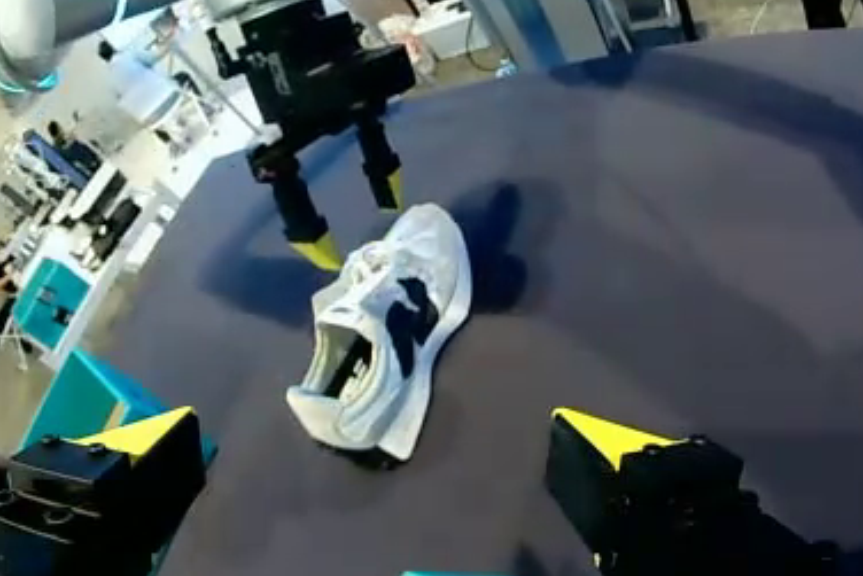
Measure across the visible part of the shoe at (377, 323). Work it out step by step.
Actual size ≈ 13.2 cm
Endpoints: (313, 298), (439, 348)
Apparent size = √((439 − 313)² + (348 − 298)²) = 136 px
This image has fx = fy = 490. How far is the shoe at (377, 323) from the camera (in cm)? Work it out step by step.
Depth = focal length × actual size / apparent size = 490 × 13.2 / 136 = 47.6 cm
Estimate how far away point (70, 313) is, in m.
1.432
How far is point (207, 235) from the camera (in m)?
1.009
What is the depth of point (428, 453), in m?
0.412
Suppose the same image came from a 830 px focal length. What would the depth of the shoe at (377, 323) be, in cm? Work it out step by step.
Depth = focal length × actual size / apparent size = 830 × 13.2 / 136 = 80.6 cm
